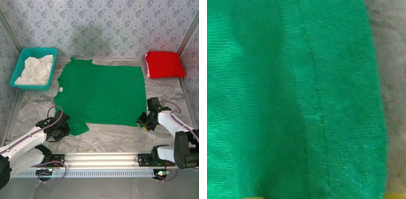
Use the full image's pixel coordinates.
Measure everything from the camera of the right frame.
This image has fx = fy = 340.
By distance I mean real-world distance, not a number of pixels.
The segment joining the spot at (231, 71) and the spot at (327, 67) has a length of one inch.
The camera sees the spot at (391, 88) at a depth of three inches.
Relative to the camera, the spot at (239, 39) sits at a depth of three inches.
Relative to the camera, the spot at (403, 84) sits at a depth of three inches.
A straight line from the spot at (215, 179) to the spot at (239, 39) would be two inches long.
